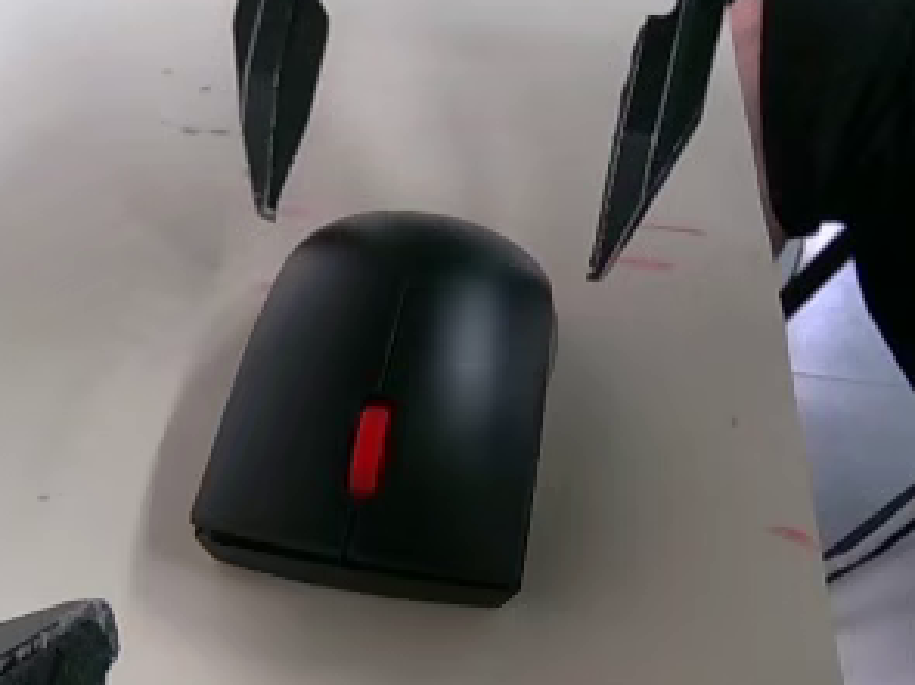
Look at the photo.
(1) will need to grip the black mouse, how wide is it
Solution: 5.8 cm.
